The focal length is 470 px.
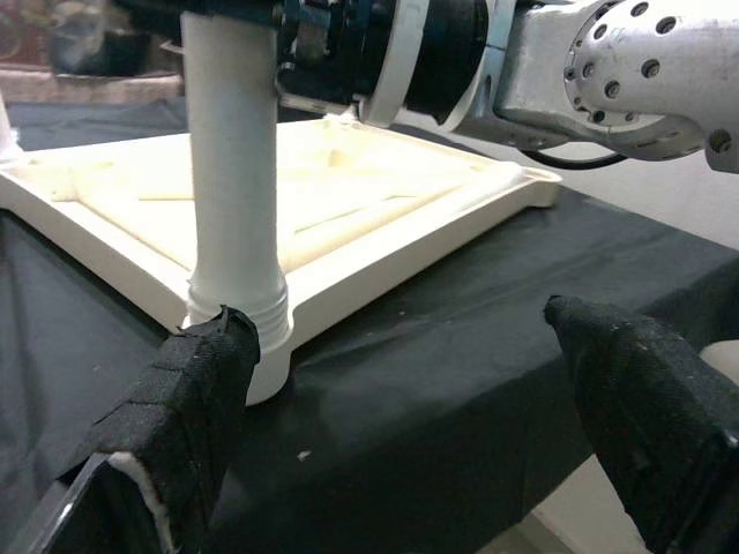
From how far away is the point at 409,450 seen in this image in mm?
217

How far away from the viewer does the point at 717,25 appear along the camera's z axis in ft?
0.45

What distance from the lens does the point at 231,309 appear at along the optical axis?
100mm

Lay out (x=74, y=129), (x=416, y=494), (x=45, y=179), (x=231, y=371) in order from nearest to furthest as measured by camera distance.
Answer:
(x=231, y=371) < (x=416, y=494) < (x=45, y=179) < (x=74, y=129)

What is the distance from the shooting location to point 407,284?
0.34 metres

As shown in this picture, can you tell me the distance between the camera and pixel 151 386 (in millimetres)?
70

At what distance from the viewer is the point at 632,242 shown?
464 millimetres

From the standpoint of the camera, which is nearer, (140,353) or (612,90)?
(612,90)

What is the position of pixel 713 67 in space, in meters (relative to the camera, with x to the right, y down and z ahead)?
(0.099, -0.061, 0.139)

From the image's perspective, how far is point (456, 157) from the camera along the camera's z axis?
0.57 metres

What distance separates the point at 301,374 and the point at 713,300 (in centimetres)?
38.8

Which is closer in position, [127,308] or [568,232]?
[127,308]

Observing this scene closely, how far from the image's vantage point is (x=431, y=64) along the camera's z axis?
0.16m

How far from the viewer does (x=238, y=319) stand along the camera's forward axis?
0.10 metres

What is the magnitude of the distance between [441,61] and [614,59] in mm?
56

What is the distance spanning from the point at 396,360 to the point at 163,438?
0.20 metres

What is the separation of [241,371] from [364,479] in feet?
0.44

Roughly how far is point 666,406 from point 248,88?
14.7 cm

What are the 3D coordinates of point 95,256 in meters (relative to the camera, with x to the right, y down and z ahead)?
(-0.183, -0.011, 0.309)

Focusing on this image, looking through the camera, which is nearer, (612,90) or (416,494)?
(612,90)

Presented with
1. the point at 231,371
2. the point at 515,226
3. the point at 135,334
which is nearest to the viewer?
the point at 231,371

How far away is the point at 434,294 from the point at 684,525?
0.879 ft

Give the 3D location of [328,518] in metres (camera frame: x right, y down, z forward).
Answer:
(-0.019, 0.100, 0.193)
